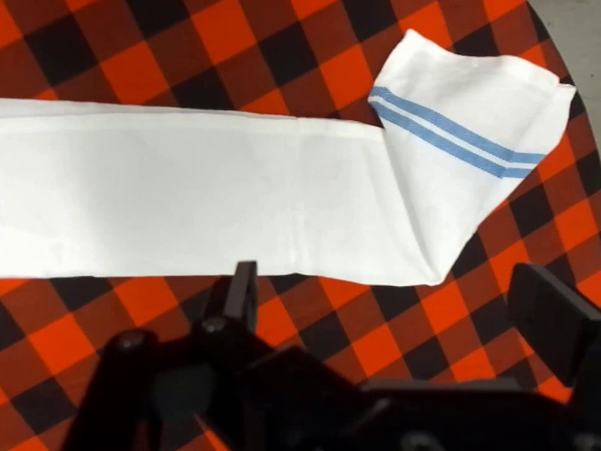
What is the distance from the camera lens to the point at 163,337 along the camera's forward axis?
0.404 metres

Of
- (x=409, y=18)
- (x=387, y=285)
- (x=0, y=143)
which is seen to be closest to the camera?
(x=0, y=143)

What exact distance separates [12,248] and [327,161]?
0.870ft

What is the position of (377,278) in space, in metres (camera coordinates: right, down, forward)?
(0.071, 0.049, 0.423)

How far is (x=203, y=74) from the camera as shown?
1.229 feet

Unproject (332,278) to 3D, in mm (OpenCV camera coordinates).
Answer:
(30, 49, 428)

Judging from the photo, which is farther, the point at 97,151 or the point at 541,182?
the point at 541,182

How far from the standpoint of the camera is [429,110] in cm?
37.6

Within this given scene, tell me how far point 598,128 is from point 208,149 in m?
1.272

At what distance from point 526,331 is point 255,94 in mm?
297

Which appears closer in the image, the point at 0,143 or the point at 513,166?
the point at 0,143

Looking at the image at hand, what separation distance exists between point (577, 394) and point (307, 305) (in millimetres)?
347

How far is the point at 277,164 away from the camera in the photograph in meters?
0.393

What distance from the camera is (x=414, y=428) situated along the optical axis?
0.251 feet

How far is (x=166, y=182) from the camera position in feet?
1.233

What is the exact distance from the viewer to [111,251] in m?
0.376

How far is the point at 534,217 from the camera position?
1.517 feet

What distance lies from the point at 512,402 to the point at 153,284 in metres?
0.345

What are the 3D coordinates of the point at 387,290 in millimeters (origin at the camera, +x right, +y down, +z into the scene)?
(83, 63, 444)

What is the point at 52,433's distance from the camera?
40.0cm

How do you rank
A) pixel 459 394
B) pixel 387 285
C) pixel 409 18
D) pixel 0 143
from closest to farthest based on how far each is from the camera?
pixel 459 394
pixel 0 143
pixel 409 18
pixel 387 285

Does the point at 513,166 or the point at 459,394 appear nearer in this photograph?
the point at 459,394

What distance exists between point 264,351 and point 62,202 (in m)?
0.318
